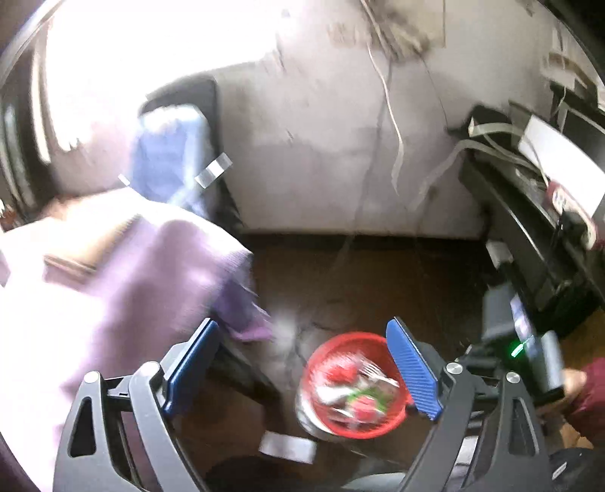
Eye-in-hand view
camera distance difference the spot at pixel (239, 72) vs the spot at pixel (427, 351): 51.3cm.
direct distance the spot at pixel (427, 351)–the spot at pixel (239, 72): 90.0cm.
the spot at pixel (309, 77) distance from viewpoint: 61.1cm.
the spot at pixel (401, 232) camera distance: 105.7cm.
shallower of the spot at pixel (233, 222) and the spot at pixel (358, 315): The spot at pixel (233, 222).
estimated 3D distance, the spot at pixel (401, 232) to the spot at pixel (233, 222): 77.6cm.
